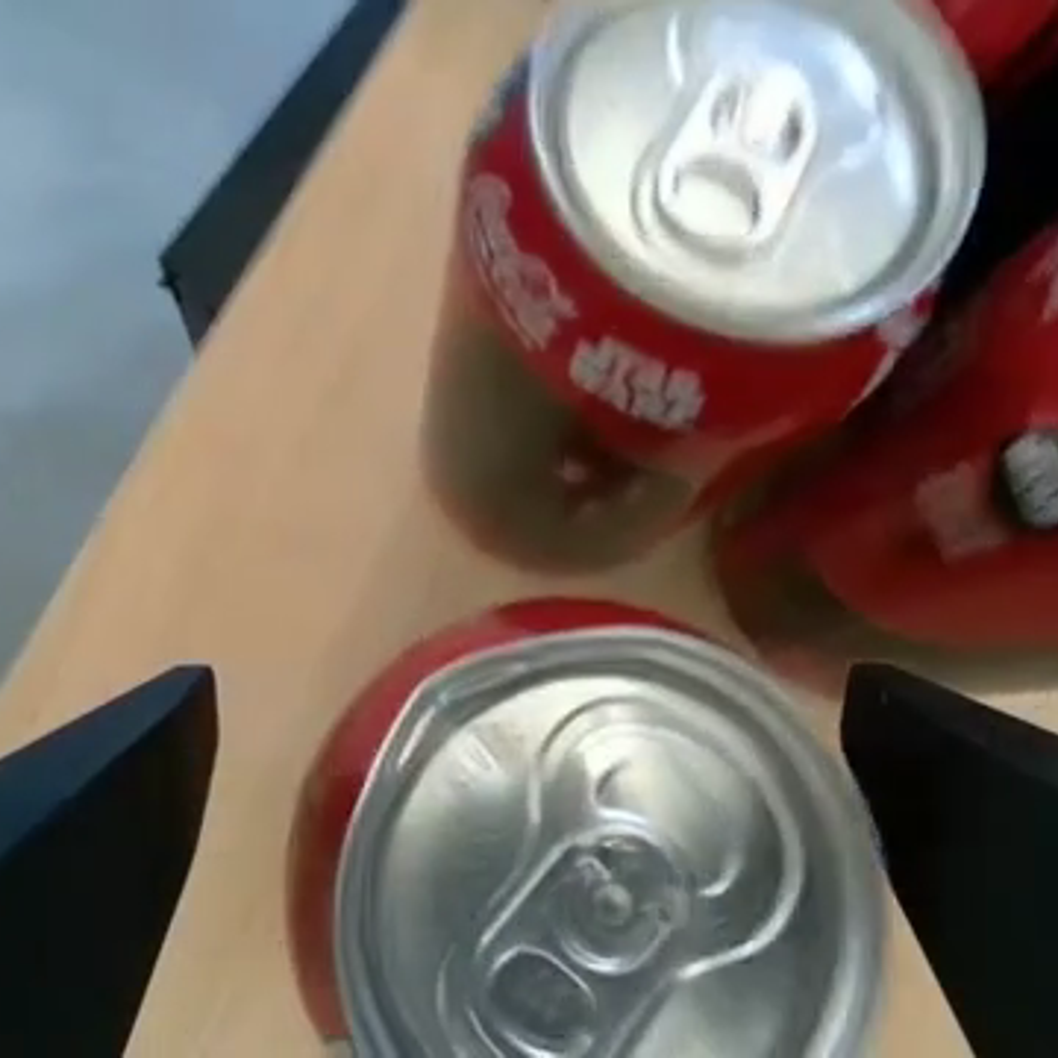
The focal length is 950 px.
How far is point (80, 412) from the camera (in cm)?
123.5
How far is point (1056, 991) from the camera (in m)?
0.073
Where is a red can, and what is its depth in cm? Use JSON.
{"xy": [586, 853], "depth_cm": 8.8}
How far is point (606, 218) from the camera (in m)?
0.107
